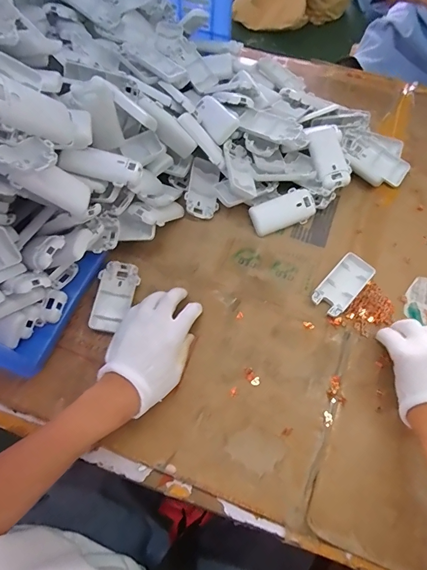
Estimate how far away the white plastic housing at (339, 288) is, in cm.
50.7
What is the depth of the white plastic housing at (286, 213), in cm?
54.8
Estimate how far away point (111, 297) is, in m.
0.479
